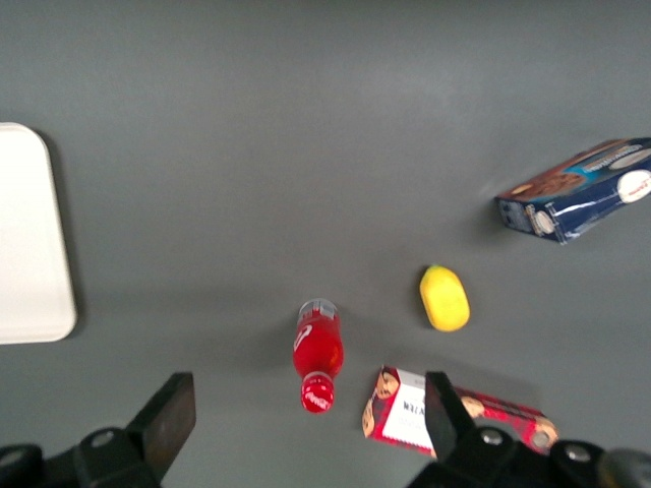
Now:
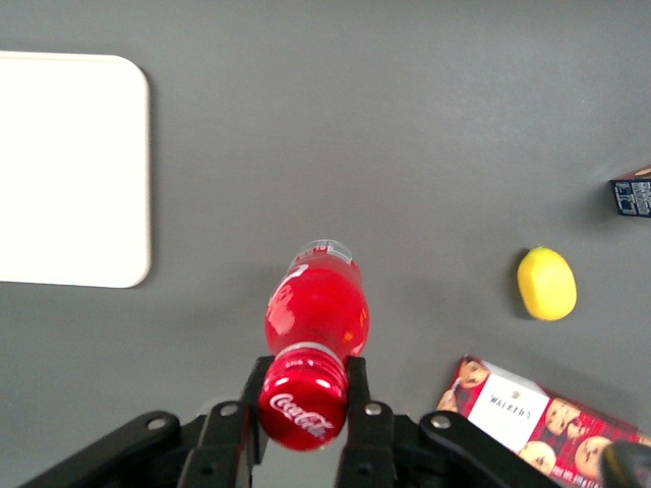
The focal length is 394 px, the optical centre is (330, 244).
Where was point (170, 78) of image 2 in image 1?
[69, 138]
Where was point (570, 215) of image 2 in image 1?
[462, 231]
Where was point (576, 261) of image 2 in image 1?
[471, 272]
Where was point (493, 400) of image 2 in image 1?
[406, 406]
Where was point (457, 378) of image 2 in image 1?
[375, 389]
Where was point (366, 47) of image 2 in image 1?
[255, 92]
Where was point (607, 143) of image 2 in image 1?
[489, 163]
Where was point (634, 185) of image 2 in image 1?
[510, 204]
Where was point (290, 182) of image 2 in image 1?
[199, 226]
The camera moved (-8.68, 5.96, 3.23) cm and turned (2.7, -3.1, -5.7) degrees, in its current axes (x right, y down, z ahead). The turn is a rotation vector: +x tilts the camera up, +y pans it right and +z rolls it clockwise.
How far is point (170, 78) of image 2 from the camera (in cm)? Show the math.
In image 1: (69, 138)
Lens distortion: small
With the camera's turn undone = (69, 138) rotated by (-2.7, 3.1, 5.7) degrees = (112, 138)
Shift in y = 138 − 78 = 60 px
Pixels from centre = 138 − 244 = -106 px
Depth = (focal length × move down − pixels from centre × move ahead) ÷ shift = (394 × 5.96 − (-106) × 3.23) ÷ 60 = (2348.24 − (-342.38)) ÷ 60 = 2690.62 ÷ 60 = 44.8 cm
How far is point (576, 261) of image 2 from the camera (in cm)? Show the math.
In image 1: (471, 272)
Lens distortion: small
With the camera's turn undone = (471, 272) rotated by (-2.7, 3.1, 5.7) degrees = (492, 307)
Shift in x = 492 − 576 = -84 px
Pixels from centre = 492 − 330 = 162 px
Depth = (focal length × move right − pixels from centre × move ahead) ÷ shift = (394 × (-8.68) − 162 × 3.23) ÷ (-84) = (-3419.92 − 523.26) ÷ (-84) = -3943.18 ÷ (-84) = 46.9 cm
